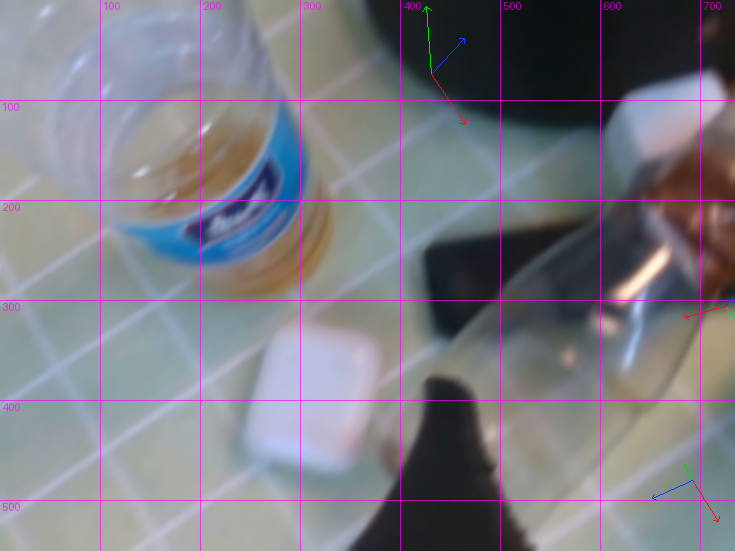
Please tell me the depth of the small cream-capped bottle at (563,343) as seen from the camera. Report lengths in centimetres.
21.0 cm

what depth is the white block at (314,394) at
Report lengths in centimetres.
25.0 cm

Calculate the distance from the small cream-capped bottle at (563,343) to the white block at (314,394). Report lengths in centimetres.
9.0 cm

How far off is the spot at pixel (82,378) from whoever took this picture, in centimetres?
28.6 cm

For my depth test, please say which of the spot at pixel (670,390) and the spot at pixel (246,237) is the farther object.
the spot at pixel (670,390)

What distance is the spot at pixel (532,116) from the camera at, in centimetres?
27.0 cm

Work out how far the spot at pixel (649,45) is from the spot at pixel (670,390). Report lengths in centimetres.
13.0 cm

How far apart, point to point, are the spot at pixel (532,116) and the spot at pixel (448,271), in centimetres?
6.9 cm

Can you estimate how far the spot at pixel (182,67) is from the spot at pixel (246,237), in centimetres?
6.8 cm

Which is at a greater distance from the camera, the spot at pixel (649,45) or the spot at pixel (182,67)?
the spot at pixel (649,45)

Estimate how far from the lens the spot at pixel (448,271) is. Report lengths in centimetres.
26.1 cm

